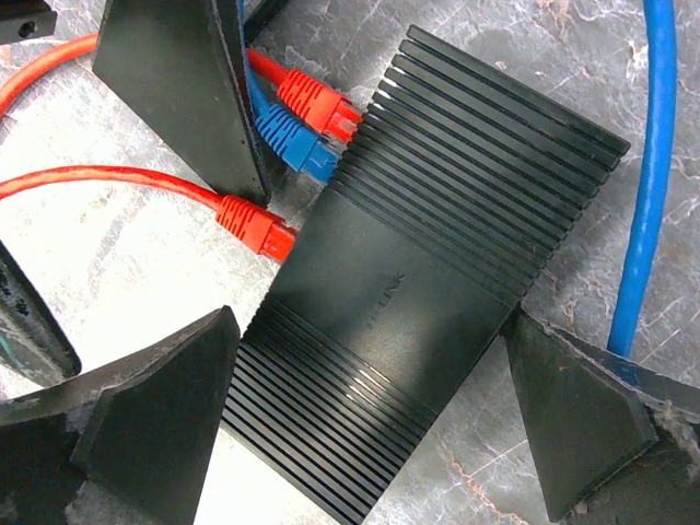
### how far do I still have to push forward to be even with the red plug seen at x=259, y=229
a: 2.6 cm
b: 1.2 cm
a

### In order to align with the red plug seen at x=259, y=229, should the arm translate left or right?
a: right
b: left
b

